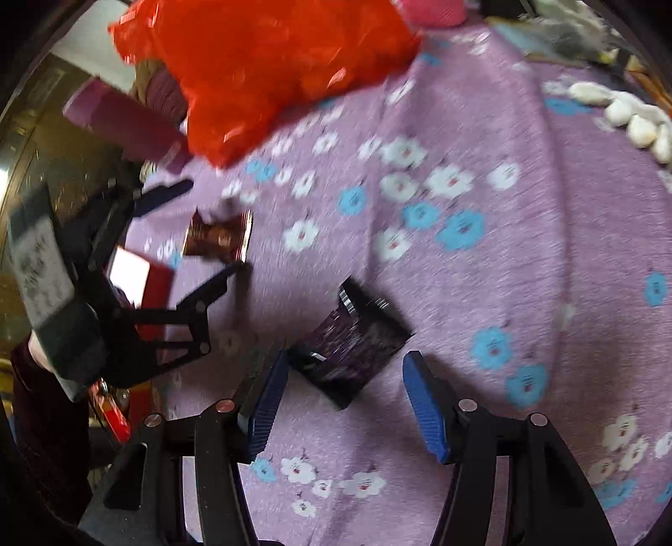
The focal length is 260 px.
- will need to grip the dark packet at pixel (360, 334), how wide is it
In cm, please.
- about 3.9 cm
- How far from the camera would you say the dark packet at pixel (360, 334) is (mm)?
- about 125 mm
